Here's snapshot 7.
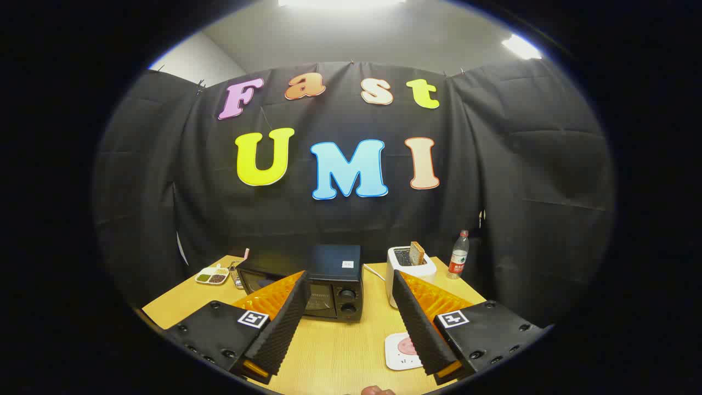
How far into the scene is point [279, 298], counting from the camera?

91 millimeters

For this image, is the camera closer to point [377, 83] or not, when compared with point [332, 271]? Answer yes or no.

No

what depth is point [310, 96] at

769 millimeters

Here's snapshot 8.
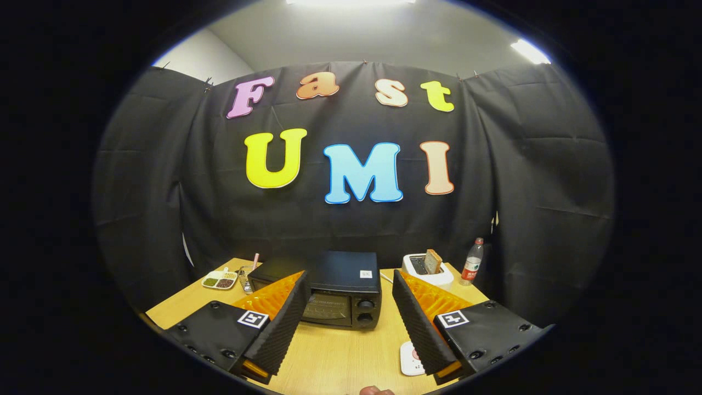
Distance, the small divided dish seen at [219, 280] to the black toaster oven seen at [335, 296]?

546 millimeters

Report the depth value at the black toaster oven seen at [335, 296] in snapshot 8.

343 millimeters

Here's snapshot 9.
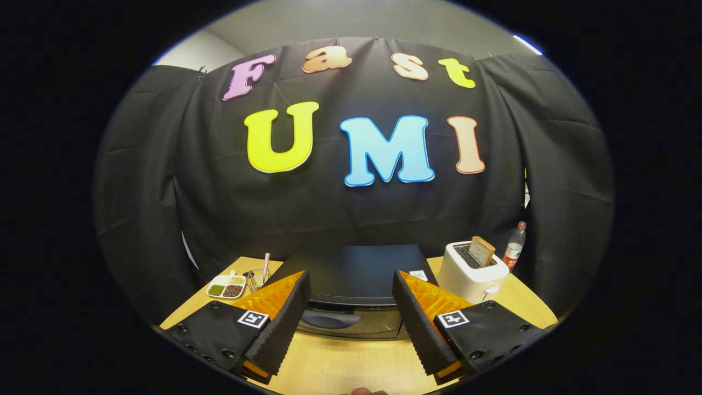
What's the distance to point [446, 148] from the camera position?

663 millimeters

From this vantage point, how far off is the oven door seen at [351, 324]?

217 millimeters

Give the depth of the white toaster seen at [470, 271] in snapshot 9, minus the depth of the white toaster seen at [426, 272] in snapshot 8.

-157 millimeters

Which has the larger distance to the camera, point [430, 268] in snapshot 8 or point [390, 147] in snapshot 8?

Point [390, 147] in snapshot 8

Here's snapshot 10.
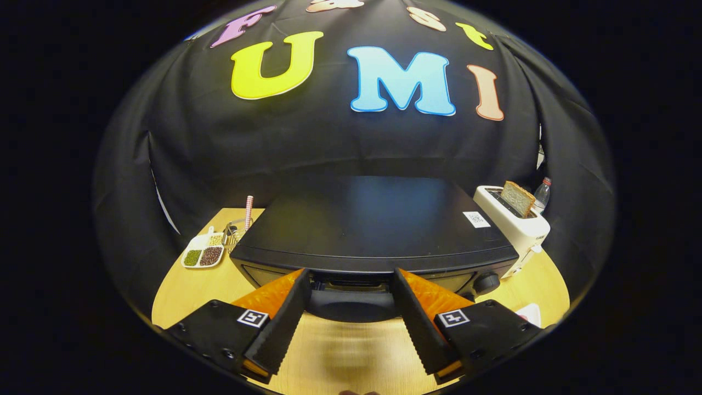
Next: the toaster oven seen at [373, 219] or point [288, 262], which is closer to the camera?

Point [288, 262]

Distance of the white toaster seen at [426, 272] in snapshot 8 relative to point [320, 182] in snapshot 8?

604 millimeters

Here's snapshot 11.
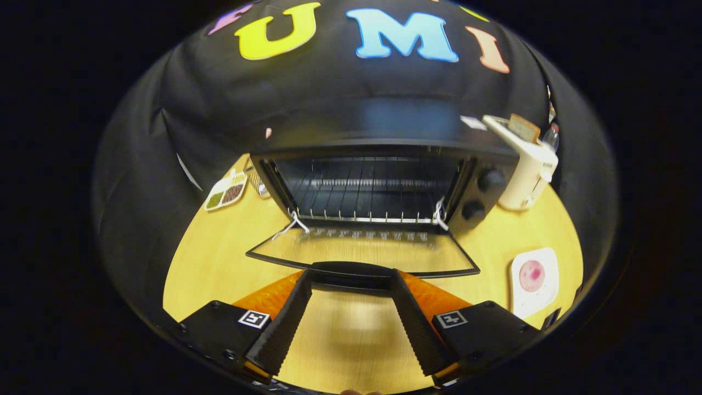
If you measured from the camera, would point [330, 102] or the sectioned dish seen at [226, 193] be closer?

The sectioned dish seen at [226, 193]

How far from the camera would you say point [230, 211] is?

405 millimeters

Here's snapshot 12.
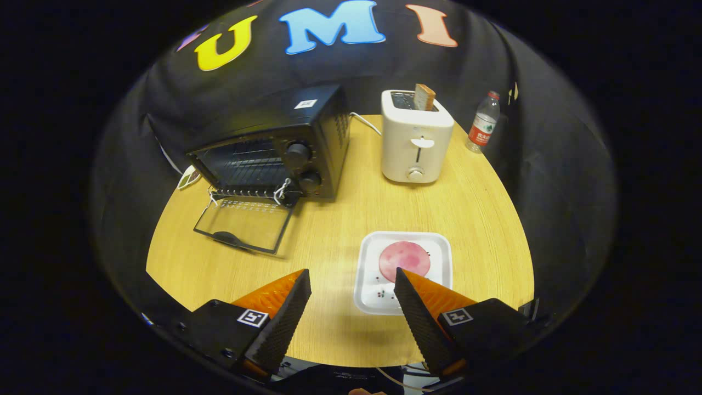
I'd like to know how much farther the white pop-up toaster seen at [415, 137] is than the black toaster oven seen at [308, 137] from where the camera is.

43 millimeters

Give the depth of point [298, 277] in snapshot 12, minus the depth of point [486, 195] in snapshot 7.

-617 millimeters

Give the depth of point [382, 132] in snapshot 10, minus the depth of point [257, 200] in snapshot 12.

136 millimeters

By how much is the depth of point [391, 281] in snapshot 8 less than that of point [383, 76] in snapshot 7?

131 millimeters

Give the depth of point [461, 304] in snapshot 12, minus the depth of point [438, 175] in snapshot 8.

-753 millimeters

